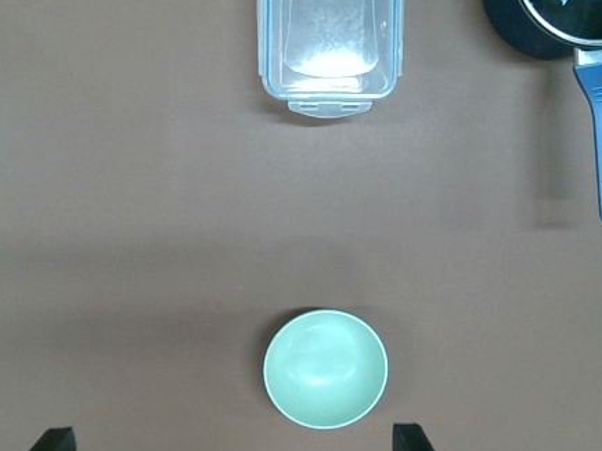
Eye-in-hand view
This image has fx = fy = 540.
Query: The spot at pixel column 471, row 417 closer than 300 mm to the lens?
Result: No
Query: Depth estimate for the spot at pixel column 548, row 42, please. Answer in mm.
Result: 546 mm
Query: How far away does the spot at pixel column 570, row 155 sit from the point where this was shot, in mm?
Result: 619 mm
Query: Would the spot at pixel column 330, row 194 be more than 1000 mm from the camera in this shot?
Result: No
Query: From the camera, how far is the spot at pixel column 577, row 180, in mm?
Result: 623 mm
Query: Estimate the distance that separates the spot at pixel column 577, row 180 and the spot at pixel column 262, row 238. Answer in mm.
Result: 363 mm
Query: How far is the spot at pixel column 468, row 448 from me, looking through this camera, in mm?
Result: 645 mm
